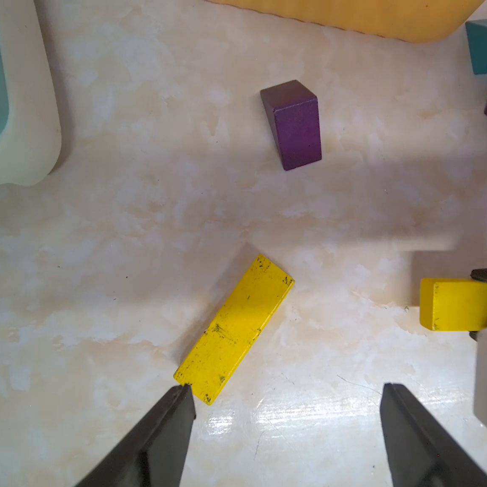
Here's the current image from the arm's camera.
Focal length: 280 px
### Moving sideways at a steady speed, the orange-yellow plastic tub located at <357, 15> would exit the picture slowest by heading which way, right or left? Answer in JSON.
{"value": "left"}

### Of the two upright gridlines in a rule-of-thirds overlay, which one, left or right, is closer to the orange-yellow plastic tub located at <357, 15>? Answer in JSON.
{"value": "right"}

